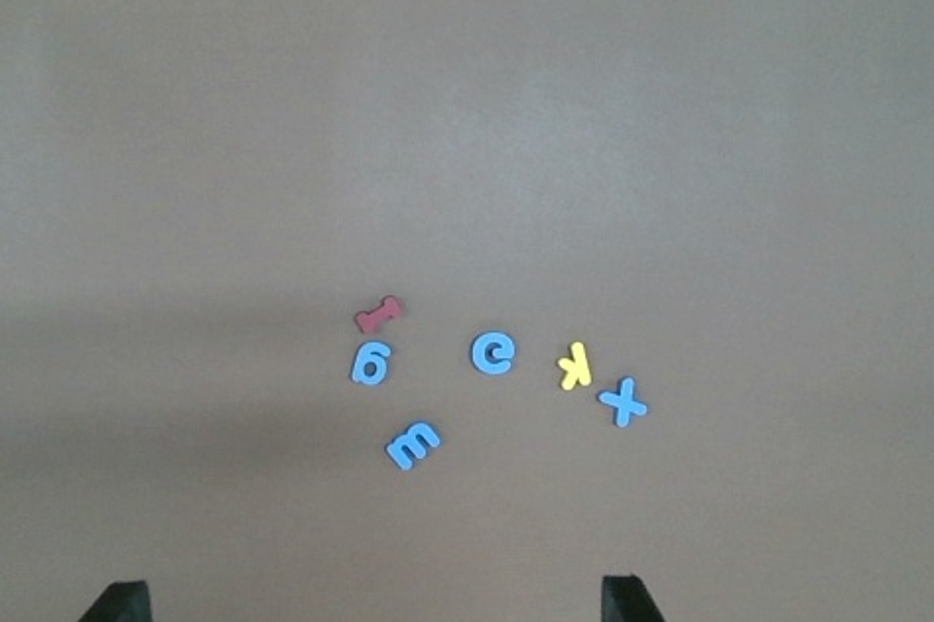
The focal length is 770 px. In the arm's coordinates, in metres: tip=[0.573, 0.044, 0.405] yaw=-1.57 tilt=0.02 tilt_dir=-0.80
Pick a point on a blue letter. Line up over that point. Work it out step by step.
Blue letter: at (406, 447)
Going straight down, the gripper lands at: (403, 335)
Gap right in the image ≈ 0.001 m
Gap up in the image ≈ -0.085 m
Image right, in the arm's axes = (cos(yaw), sin(yaw)) = (cos(-1.57), sin(-1.57)) = (0.001, -1.000)
Image up, in the arm's axes = (-sin(yaw), cos(yaw)) = (1.000, 0.001)
Move = gap right * image right + gap up * image up = 0.001 * (0.001, -1.000) + (-0.085) * (1.000, 0.001) = (-0.085, -0.001) m
Target = tip + move = (0.573, 0.044) + (-0.085, -0.001) = (0.488, 0.043) m
Distance to move = sqrt((-0.085)^2 + (-0.001)^2) = 0.085 m
Lined up to begin with (within 0.02 m)? 0.085 >= 0.02, so no
